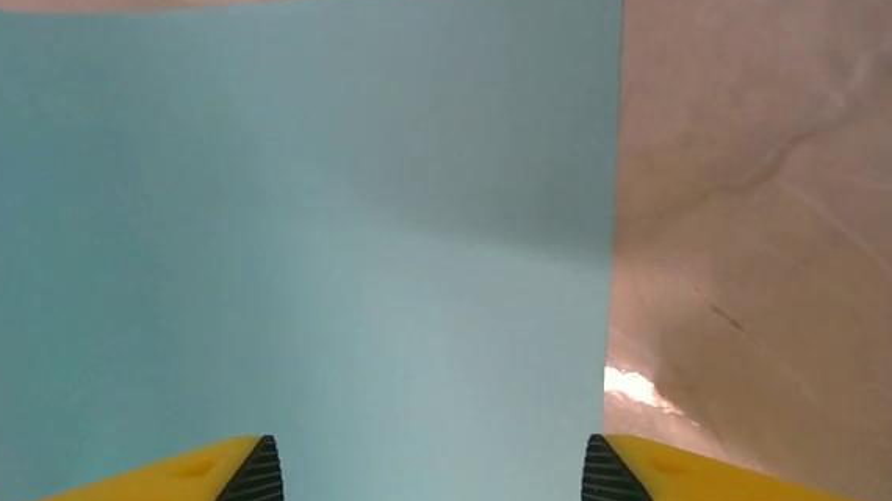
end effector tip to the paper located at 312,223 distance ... 6.6 centimetres.
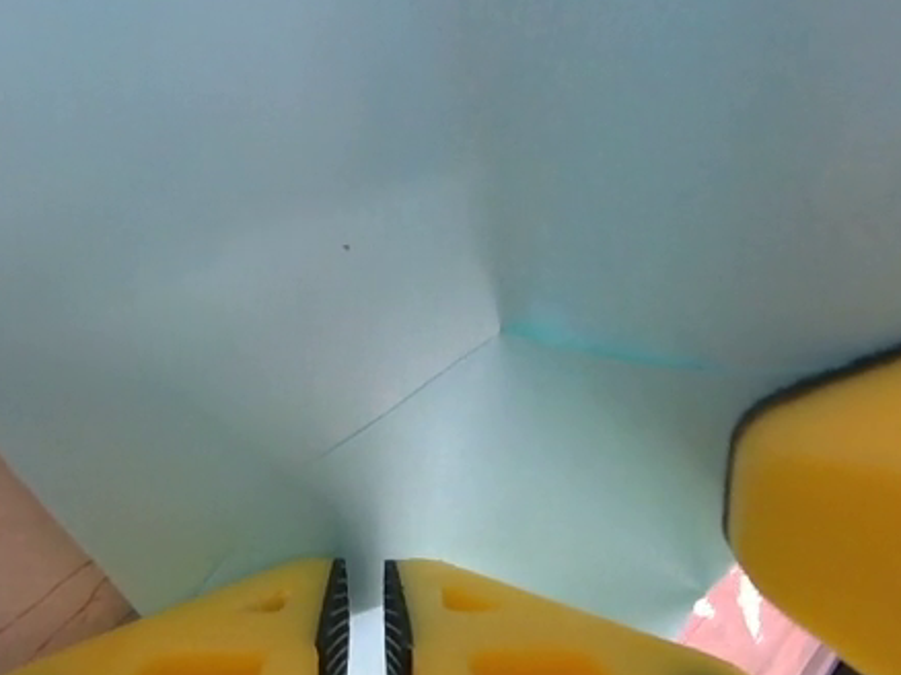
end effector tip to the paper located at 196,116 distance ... 5.7 centimetres.
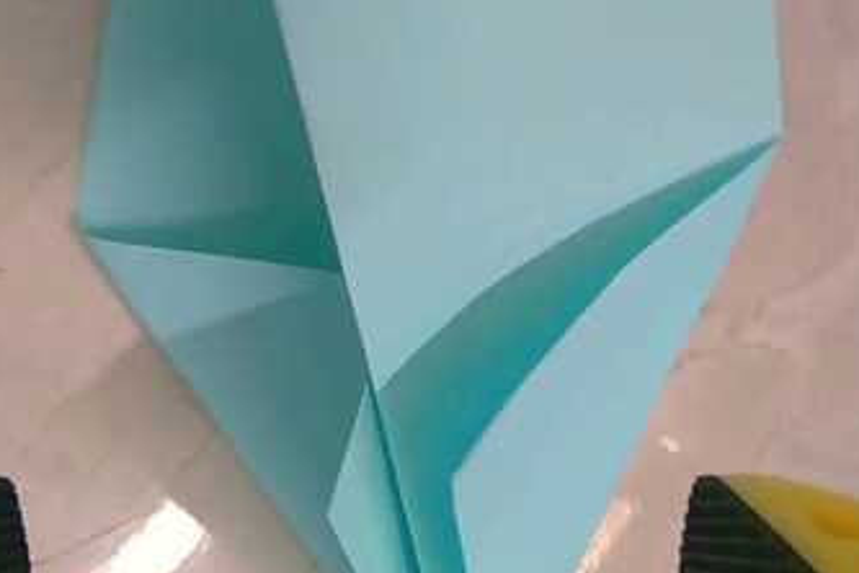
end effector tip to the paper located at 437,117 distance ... 6.9 centimetres.
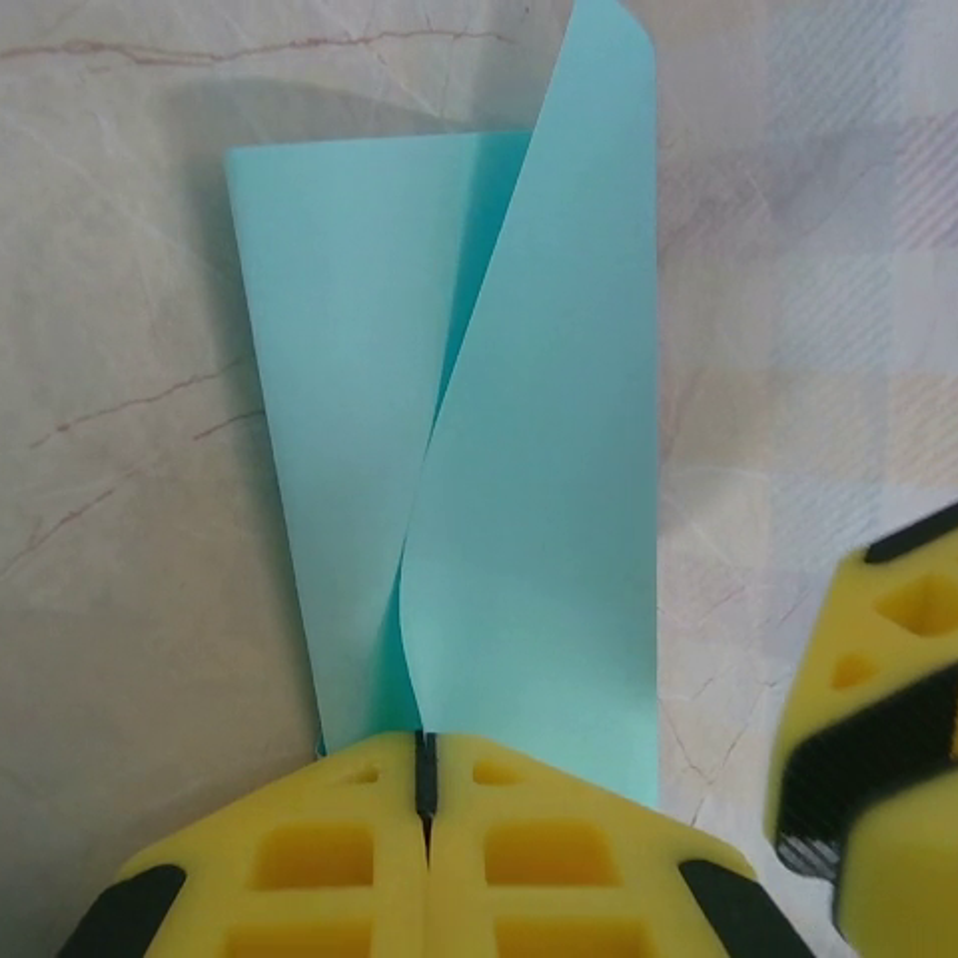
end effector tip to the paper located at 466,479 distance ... 3.6 centimetres.
